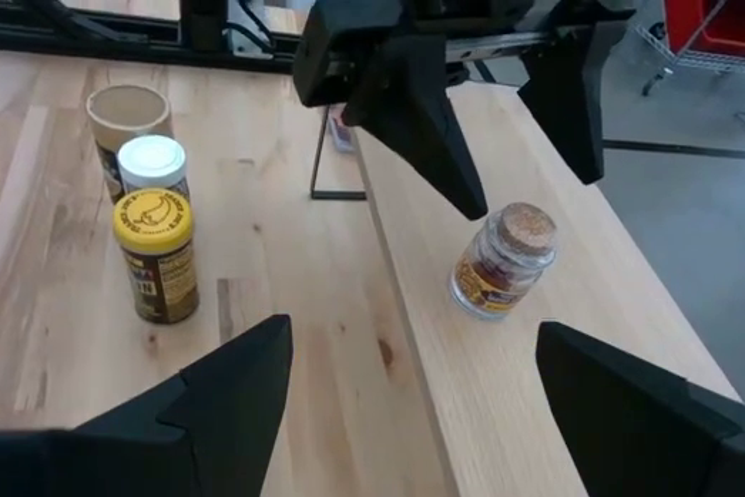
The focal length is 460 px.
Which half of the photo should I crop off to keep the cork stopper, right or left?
left
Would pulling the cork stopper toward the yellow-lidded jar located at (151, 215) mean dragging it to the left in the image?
yes
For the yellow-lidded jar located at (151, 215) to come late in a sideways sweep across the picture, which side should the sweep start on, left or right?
right
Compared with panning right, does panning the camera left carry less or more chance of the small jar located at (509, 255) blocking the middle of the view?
less
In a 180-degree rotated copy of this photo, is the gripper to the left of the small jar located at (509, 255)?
no
